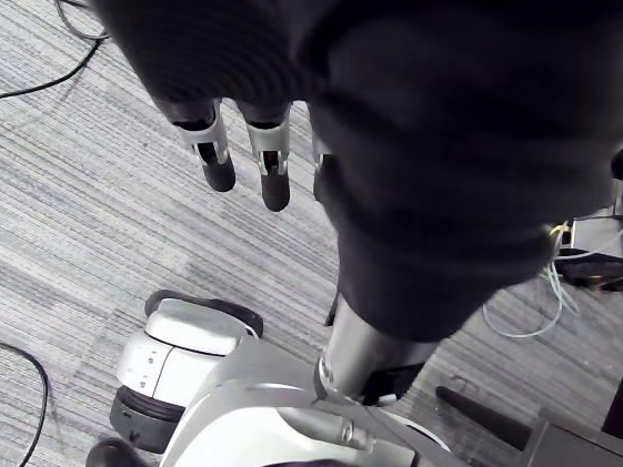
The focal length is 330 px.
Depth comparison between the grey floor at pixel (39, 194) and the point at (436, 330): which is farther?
That would be the grey floor at pixel (39, 194).
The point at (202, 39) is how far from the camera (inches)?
2.7 inches from the camera.
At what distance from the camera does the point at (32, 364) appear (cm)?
Somewhere near 51.4 centimetres.
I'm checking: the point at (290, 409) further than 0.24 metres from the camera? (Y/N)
N.
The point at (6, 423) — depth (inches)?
19.8 inches or so.
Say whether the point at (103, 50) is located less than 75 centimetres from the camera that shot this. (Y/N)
Y.
